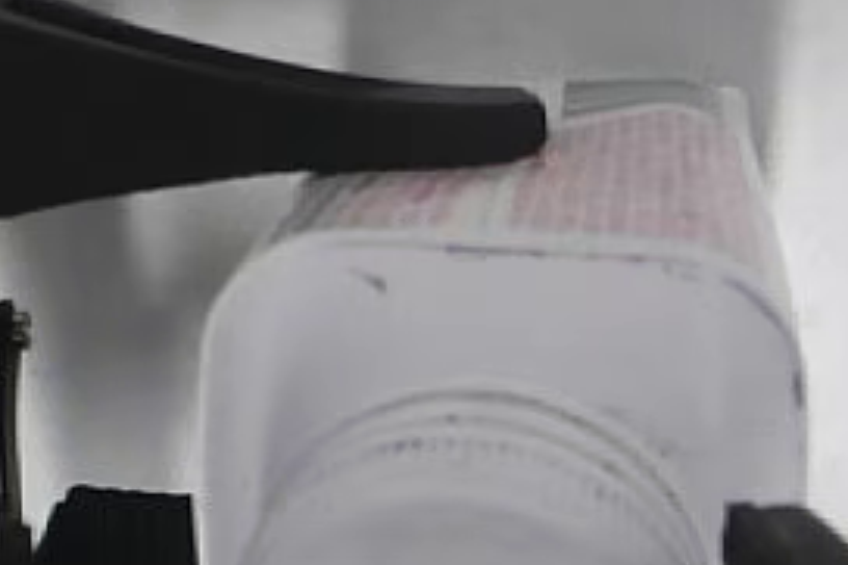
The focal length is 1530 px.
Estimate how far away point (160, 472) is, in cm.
26.0
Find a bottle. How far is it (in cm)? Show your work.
Position in the image: (494, 391)
Edge pixels: (197, 501), (793, 501)
Span in pixels = 793 - 197 = 596 px
Real span ≈ 5.5 cm
Depth = focal length * real span / span in pixels = 1530 * 5.5 / 596 = 14.1 cm
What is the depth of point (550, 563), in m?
0.114
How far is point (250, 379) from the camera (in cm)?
14.2
